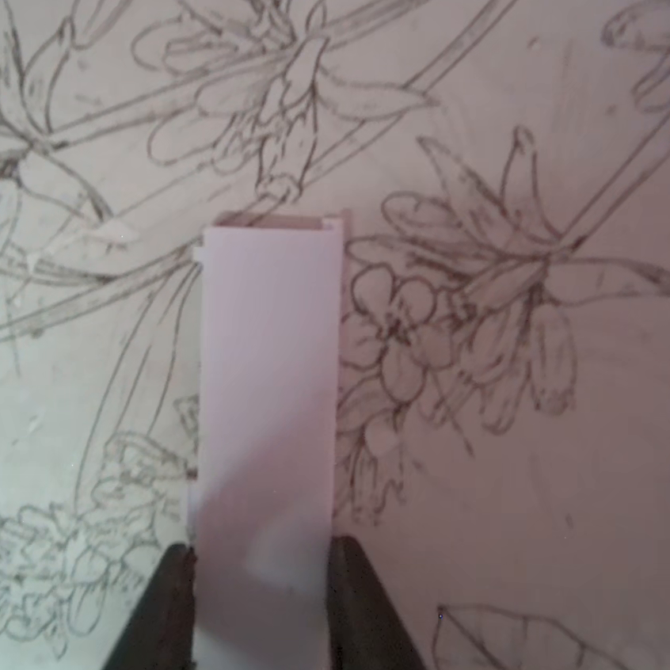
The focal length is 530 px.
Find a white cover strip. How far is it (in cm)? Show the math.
Location: (268, 379)
Opposite edges: (194, 484), (334, 487)
Span in pixels = √((334 - 194)² + (487 - 484)²) = 140 px
Physical span ≈ 2.5 cm
Distance = focal length · physical span / span in pixels = 530 · 2.5 / 140 = 9.5 cm
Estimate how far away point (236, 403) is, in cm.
9.5
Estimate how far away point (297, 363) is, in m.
0.094
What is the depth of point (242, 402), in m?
0.095
